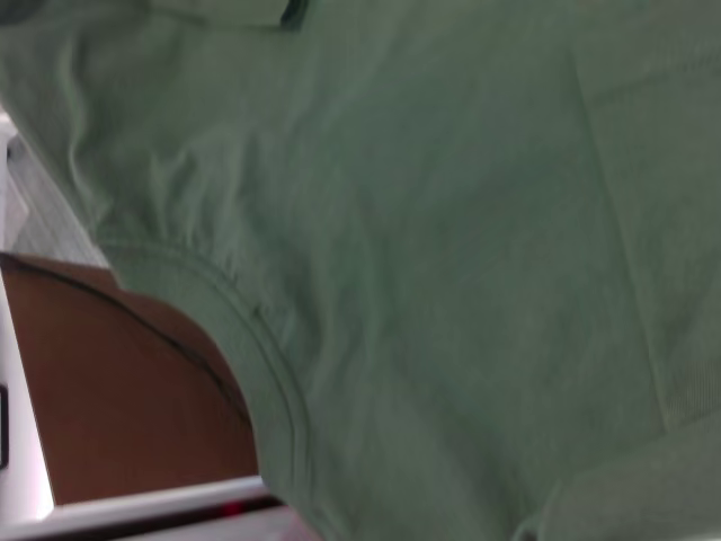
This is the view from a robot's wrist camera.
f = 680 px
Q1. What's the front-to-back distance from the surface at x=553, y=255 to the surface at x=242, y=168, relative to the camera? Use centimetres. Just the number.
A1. 7.1

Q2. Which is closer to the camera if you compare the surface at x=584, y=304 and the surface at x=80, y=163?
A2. surface at x=584, y=304

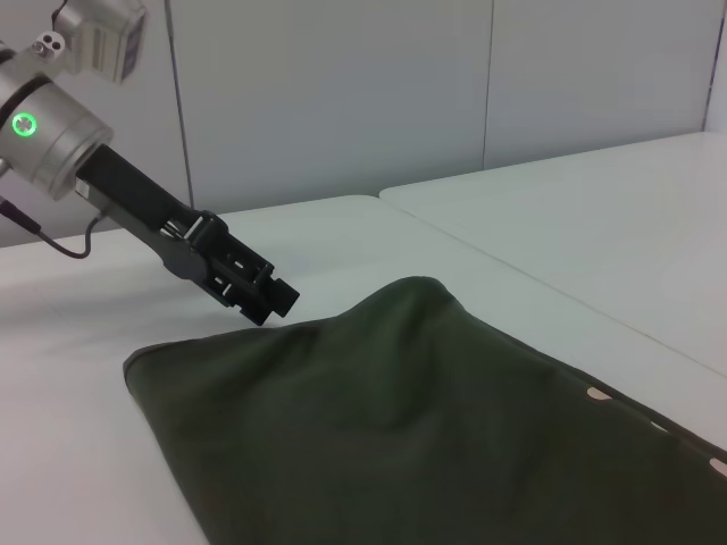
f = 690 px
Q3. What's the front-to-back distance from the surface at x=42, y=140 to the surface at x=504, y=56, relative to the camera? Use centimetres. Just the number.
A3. 43.7

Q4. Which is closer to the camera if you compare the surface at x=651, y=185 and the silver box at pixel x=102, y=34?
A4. silver box at pixel x=102, y=34

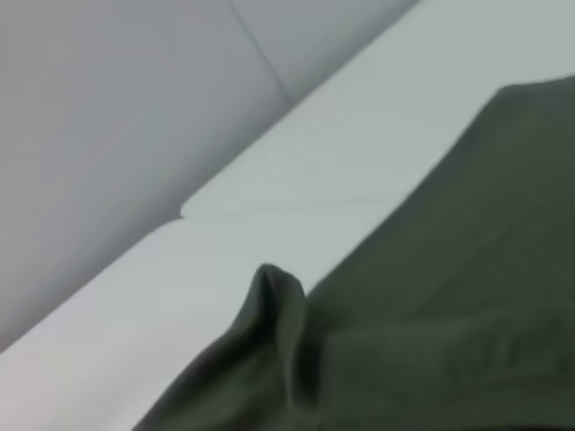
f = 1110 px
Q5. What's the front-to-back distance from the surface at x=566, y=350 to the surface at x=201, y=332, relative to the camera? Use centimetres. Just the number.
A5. 26.9

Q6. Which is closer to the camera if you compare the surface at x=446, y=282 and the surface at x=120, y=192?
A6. surface at x=446, y=282

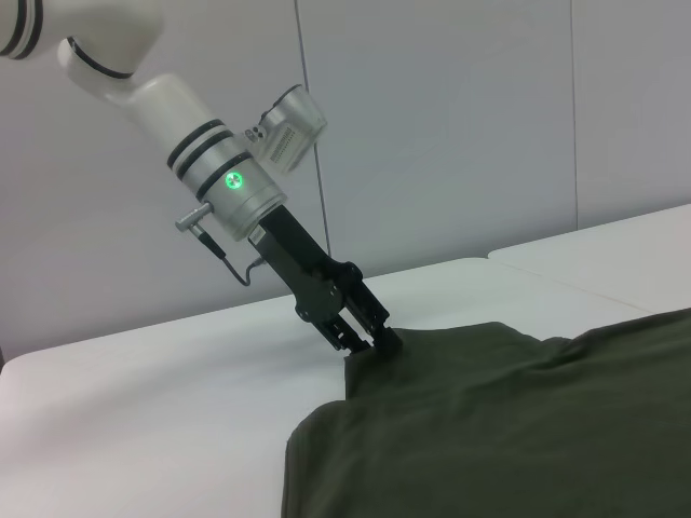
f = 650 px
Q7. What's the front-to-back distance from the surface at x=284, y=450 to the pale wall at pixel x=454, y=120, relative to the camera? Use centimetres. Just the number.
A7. 40.8

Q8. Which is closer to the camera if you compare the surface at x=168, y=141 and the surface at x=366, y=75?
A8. surface at x=168, y=141

